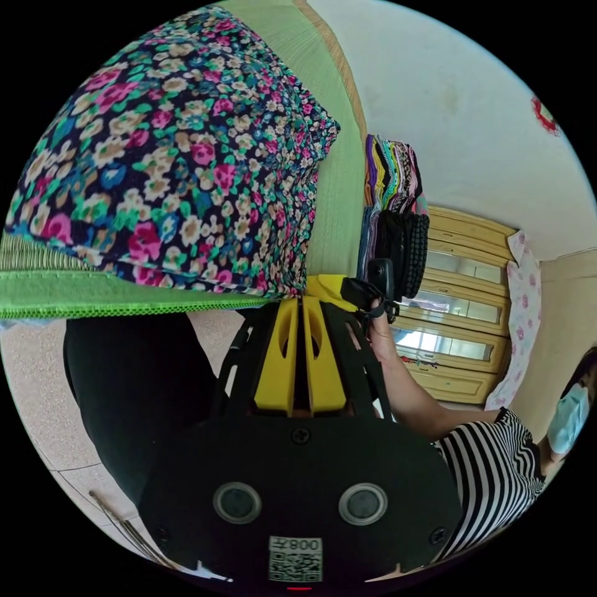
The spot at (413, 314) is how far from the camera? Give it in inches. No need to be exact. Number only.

59

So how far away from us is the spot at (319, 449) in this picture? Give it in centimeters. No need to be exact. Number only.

4

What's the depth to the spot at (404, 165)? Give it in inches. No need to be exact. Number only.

24

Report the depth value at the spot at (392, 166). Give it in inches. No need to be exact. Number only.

25

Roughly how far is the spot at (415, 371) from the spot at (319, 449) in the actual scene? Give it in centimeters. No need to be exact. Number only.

190

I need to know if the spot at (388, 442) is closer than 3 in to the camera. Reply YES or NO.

YES.

